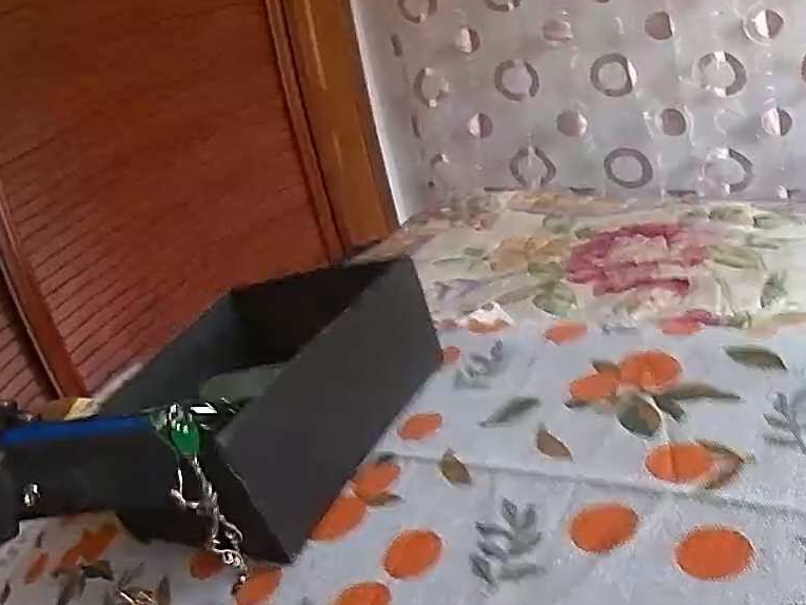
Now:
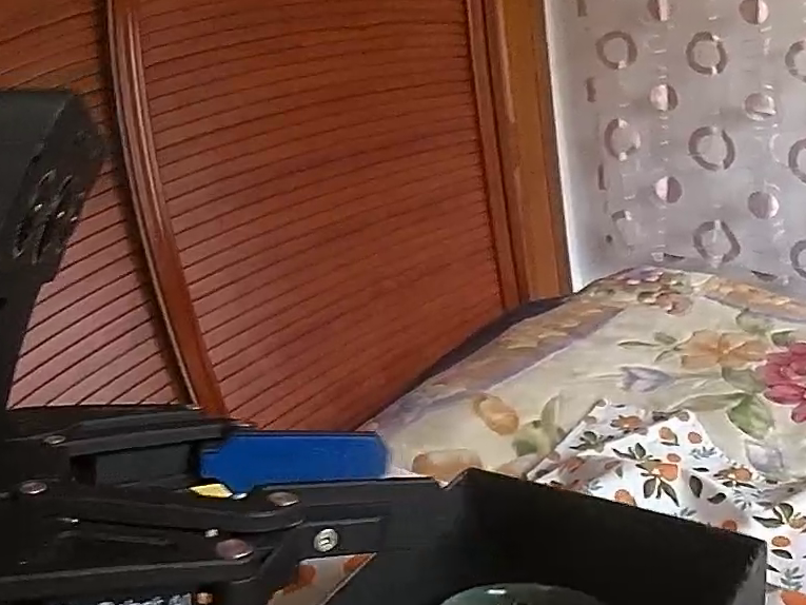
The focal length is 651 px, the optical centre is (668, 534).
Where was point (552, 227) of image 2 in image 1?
[374, 182]
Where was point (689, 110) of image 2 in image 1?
[491, 47]
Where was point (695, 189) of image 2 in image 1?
[506, 121]
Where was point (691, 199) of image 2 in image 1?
[503, 131]
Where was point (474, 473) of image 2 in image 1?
[233, 287]
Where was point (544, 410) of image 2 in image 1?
hidden
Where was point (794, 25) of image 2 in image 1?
out of view
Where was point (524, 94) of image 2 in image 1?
[332, 61]
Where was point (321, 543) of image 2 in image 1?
moved
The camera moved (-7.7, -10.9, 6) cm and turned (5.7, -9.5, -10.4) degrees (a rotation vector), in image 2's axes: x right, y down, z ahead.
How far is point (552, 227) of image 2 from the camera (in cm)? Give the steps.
Match in image 1: (374, 182)
Lens distortion: too large to triangulate
Depth by eye ~ 207.1 cm
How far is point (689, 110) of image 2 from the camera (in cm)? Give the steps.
Match in image 1: (491, 47)
Lens distortion: too large to triangulate
Depth by eye ~ 172.5 cm
